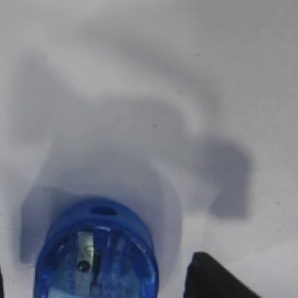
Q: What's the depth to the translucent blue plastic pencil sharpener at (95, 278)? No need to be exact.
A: Around 12 cm.
